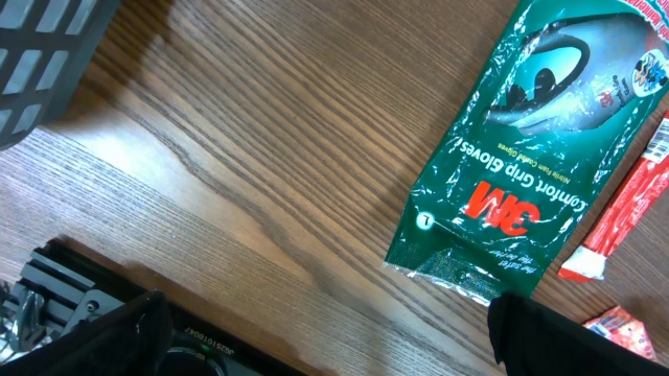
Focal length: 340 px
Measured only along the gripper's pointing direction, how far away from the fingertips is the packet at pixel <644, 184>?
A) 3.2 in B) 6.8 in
B)
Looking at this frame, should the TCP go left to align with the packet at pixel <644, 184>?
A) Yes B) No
B)
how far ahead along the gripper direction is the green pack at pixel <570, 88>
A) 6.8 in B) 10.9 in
A)
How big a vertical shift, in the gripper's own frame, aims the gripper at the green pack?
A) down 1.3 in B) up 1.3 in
B)
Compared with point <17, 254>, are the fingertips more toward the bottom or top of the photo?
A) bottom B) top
A)
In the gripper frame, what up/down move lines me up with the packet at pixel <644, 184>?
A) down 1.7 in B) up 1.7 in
A)
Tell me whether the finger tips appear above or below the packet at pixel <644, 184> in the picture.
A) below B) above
A)
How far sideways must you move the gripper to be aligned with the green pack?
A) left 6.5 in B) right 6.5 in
B)
